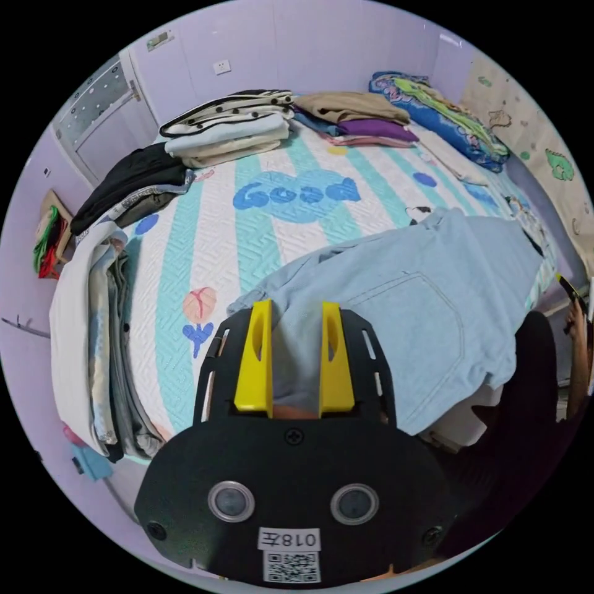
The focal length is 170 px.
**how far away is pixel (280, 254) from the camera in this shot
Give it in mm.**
277mm

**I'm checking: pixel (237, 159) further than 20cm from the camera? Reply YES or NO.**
YES

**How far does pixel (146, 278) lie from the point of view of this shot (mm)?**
257mm

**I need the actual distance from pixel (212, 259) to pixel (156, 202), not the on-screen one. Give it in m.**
0.279m

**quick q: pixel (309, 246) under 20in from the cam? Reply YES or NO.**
YES

